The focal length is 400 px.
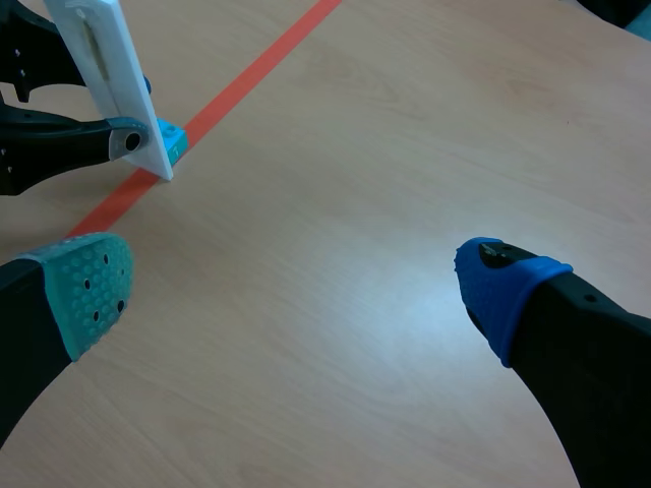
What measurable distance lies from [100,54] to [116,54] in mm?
11

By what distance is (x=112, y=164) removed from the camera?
32.5 centimetres

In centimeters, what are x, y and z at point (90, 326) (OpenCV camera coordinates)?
(-5.7, 2.0, 9.3)

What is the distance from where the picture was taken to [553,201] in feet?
1.20

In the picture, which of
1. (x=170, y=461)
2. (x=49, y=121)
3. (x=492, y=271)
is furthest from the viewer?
(x=170, y=461)

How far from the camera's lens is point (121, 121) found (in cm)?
23.6

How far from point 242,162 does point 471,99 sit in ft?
0.80

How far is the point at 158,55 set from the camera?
0.38m

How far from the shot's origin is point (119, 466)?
237mm

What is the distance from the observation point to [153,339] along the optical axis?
10.68 inches

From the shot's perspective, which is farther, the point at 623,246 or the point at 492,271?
the point at 623,246

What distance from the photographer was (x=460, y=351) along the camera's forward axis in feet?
0.96

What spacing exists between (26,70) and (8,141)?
93 millimetres

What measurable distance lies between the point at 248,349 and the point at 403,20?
1.300ft

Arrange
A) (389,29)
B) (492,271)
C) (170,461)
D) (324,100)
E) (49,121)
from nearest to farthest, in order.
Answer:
(492,271)
(49,121)
(170,461)
(324,100)
(389,29)

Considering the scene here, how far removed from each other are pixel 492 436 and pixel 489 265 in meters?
0.23

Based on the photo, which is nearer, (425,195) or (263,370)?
(263,370)

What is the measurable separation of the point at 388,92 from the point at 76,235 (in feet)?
1.00

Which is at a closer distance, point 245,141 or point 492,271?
point 492,271

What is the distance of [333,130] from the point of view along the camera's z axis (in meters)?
0.37

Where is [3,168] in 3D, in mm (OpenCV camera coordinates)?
(-165, -37, 198)

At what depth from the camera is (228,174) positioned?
1.100ft

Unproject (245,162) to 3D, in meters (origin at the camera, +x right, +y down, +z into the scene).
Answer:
(-0.074, -0.069, 0.343)
